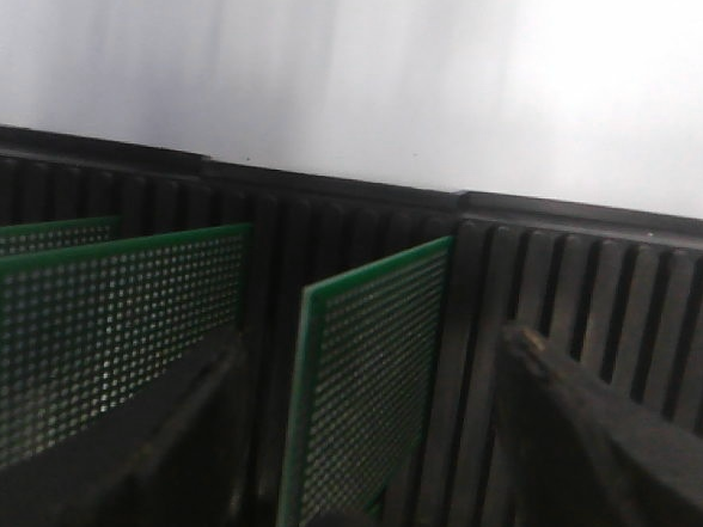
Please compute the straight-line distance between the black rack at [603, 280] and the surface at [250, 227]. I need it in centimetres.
10.0
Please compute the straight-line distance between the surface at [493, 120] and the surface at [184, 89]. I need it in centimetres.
10.4
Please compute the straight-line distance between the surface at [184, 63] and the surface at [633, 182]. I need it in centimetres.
15.4
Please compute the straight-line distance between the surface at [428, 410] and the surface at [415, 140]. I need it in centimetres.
8.6
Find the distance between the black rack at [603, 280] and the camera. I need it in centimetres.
16.3
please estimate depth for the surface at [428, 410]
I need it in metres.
0.175
